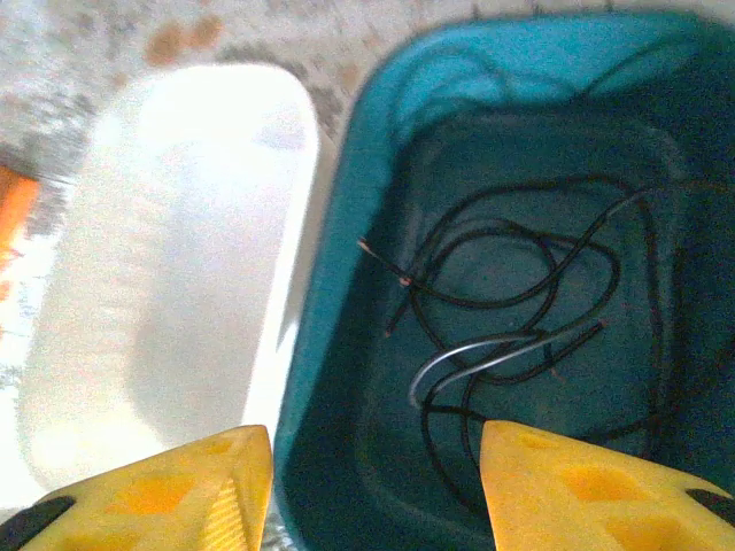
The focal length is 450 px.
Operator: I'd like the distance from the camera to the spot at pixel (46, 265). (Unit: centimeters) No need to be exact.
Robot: 37 centimeters
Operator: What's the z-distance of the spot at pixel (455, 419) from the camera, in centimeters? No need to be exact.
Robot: 23 centimeters
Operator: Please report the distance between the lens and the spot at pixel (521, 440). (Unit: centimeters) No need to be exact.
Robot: 8 centimeters
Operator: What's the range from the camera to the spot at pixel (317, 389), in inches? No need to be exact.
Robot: 8 inches
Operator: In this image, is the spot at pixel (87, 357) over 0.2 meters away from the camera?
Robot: yep
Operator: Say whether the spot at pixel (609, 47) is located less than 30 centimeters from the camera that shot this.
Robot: yep
